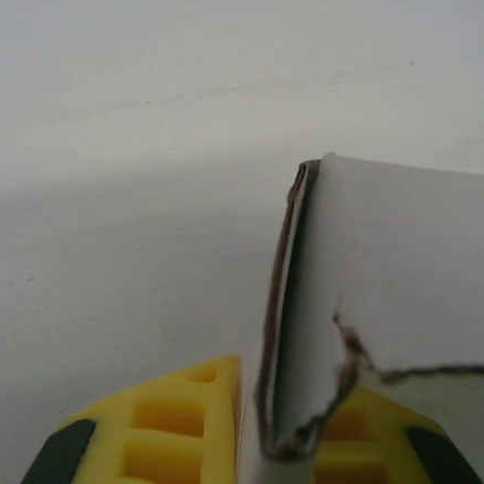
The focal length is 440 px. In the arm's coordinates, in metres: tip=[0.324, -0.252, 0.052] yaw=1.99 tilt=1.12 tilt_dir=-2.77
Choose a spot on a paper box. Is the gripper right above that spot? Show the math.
Paper box: at (450, 284)
Where the gripper would land: (246, 424)
Offset right in the picture ~ 0.074 m
Offset up in the picture ~ 0.048 m
Picture right, in the arm's axes = (cos(yaw), sin(yaw)) = (cos(1.99), sin(1.99)) = (-0.407, 0.913)
Picture up, in the arm's axes = (-sin(yaw), cos(yaw)) = (-0.913, -0.407)
Move = offset right * picture right + offset up * picture up = 0.074 * (-0.407, 0.913) + 0.048 * (-0.913, -0.407) = (-0.074, 0.048) m
Goal = tip + move = (0.324, -0.252) + (-0.074, 0.048) = (0.250, -0.204) m
Distance to move = sqrt((-0.074)**2 + 0.048**2) = 0.088 m
Lined up (within 0.02 m)? 0.088 >= 0.02, so no
